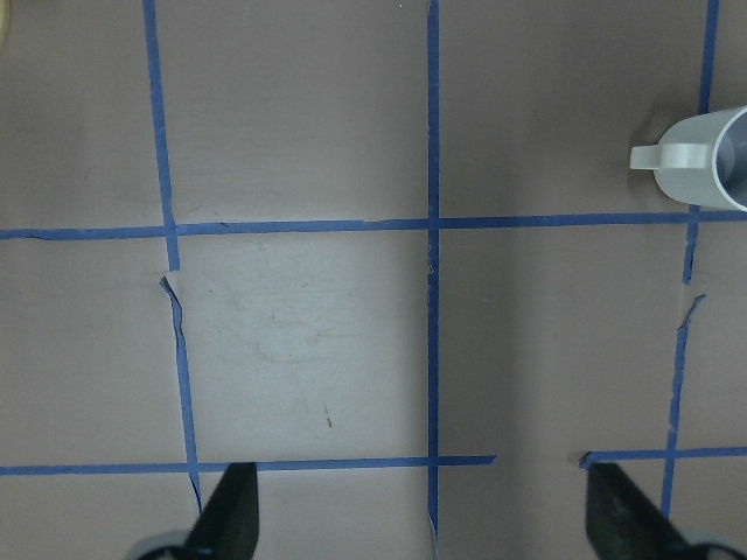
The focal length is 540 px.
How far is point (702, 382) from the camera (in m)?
0.54
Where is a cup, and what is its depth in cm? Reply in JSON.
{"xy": [707, 158], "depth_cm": 39.9}
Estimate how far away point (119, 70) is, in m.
0.47
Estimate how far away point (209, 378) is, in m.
0.53
